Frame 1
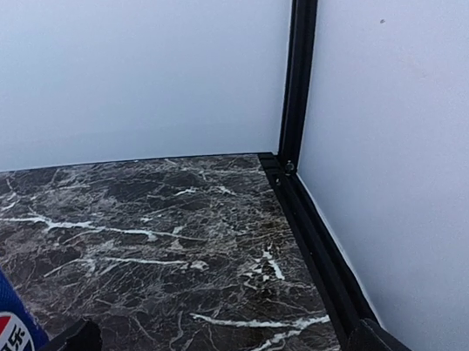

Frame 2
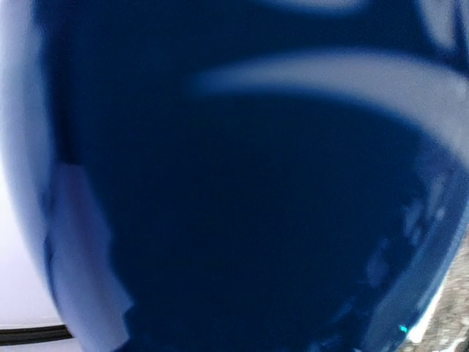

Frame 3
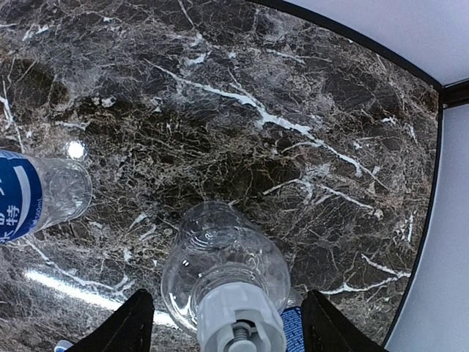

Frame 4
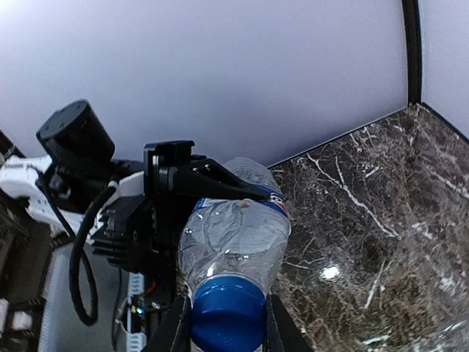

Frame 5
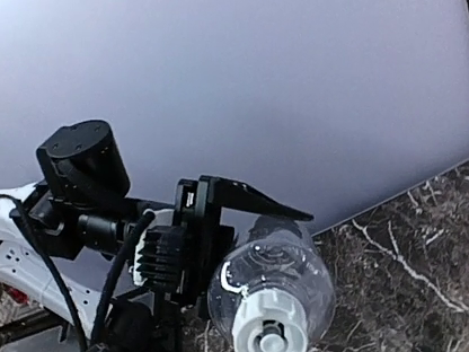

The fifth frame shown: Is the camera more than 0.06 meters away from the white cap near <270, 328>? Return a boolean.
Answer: true
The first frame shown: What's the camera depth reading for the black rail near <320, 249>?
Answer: It's about 0.325 meters away.
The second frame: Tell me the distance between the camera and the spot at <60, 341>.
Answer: The spot at <60, 341> sits about 0.428 meters away.
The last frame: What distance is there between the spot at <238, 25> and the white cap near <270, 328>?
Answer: About 0.493 meters.
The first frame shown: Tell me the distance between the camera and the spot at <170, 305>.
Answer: Roughly 0.235 meters from the viewpoint.
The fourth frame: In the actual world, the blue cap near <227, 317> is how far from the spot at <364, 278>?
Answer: I'd say 0.356 meters.
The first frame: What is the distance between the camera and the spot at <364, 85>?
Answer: Approximately 0.293 meters.
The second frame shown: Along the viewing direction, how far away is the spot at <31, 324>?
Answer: It's about 0.411 meters away.
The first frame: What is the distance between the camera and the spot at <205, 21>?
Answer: I'd estimate 0.382 meters.
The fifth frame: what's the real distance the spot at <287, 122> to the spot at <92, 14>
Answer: Roughly 0.353 meters.
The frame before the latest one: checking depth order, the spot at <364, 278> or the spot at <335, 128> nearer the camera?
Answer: Pretty sure it's the spot at <364, 278>.
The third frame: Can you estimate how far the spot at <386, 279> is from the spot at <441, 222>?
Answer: About 0.161 meters apart.
